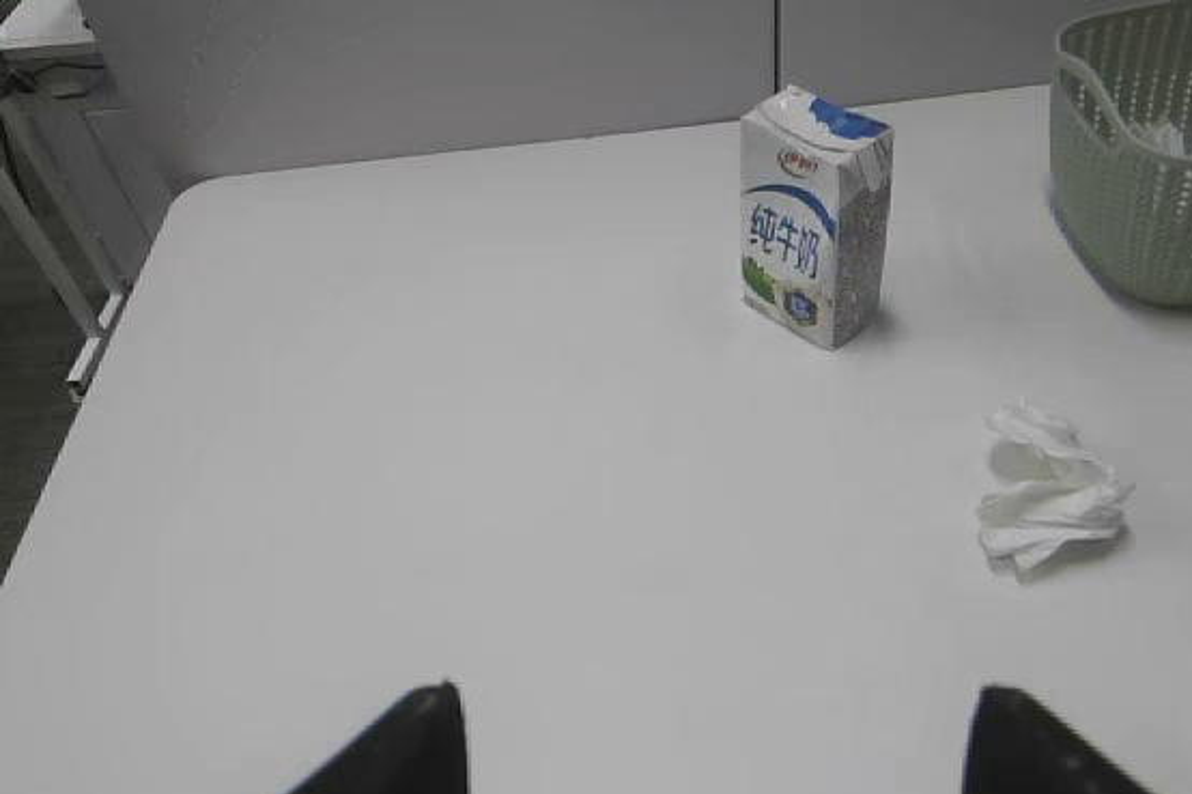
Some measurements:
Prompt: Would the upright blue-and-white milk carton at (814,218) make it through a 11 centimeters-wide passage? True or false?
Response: true

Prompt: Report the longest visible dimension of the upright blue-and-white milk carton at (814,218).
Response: 10.9 centimeters

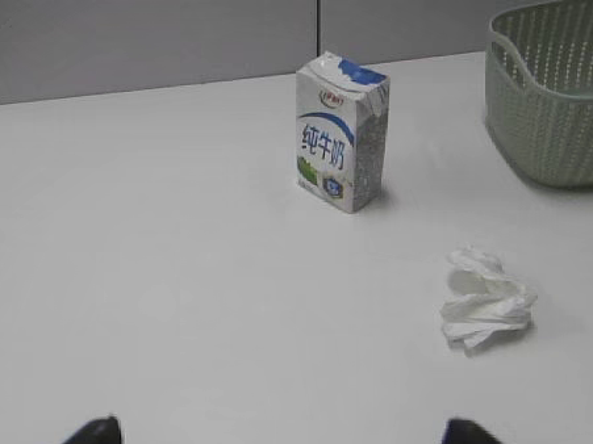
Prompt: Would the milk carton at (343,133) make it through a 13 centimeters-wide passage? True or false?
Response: true

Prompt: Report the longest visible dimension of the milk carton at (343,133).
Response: 11.3 centimeters

